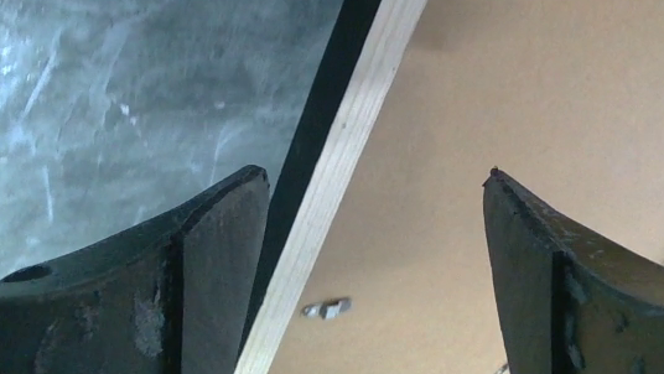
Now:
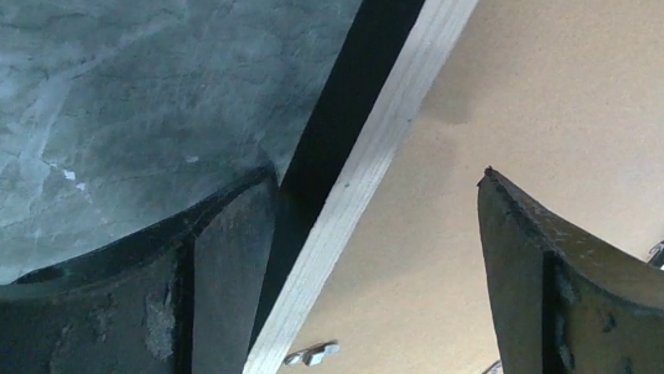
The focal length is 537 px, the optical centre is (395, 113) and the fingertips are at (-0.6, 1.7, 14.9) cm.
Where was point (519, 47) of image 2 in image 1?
[492, 16]
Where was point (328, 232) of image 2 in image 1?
[333, 165]
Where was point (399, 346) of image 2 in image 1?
[413, 316]
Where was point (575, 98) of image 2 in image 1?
[555, 70]
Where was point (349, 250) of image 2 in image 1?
[353, 194]
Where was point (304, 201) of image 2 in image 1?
[311, 141]
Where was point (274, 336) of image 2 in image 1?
[288, 272]
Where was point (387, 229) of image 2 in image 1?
[388, 184]
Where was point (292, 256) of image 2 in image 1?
[301, 192]
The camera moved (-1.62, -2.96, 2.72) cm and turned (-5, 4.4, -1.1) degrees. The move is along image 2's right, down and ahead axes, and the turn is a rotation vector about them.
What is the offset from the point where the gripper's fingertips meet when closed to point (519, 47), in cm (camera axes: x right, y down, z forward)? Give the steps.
Same point in image 1: (492, 16)
Lens distortion: small
Corrected for the turn = (492, 16) rotated by (5, -4.4, 1.1) degrees = (454, -30)
Parallax in y = -30 - 47 = -77 px
Pixels from centre = -30 - 113 = -143 px
Depth = (focal length · move down - pixels from centre · move ahead) / parallax = (537 · (-2.96) - (-143) · 2.72) / (-77) = (-1589.52 - (-388.96)) / (-77) = -1200.56 / (-77) = 15.6 cm
Right of the camera = (x - centre x) · depth / focal length = (519 - 395) · 15.6 / 537 = 3.6 cm
Down from the camera = (y - centre y) · depth / focal length = (47 - 113) · 15.6 / 537 = -1.9 cm
From the fingertips = (right, down, depth) - fingertips = (3.6, -1.9, 15.6) - (-0.6, 1.7, 14.9) = (4.2, -3.6, 0.7) cm
Would the fingertips close on that exact spot? no
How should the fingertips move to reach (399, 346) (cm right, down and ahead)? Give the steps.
Same point in image 1: (413, 316)
Lens distortion: small
Corrected for the turn = (413, 316) rotated by (5, -4.4, 1.1) degrees = (368, 264)
Parallax in y = 264 - 346 = -82 px
Pixels from centre = 264 - 113 = 151 px
Depth = (focal length · move down - pixels from centre · move ahead) / parallax = (537 · (-2.96) - 151 · 2.72) / (-82) = (-1589.52 - 410.72) / (-82) = -2000.24 / (-82) = 24.4 cm
Right of the camera = (x - centre x) · depth / focal length = (399 - 395) · 24.4 / 537 = 0.2 cm
Down from the camera = (y - centre y) · depth / focal length = (346 - 113) · 24.4 / 537 = 10.6 cm
From the fingertips = (right, down, depth) - fingertips = (0.2, 10.6, 24.4) - (-0.6, 1.7, 14.9) = (0.8, 8.9, 9.5) cm
Would the fingertips close on that exact spot? no
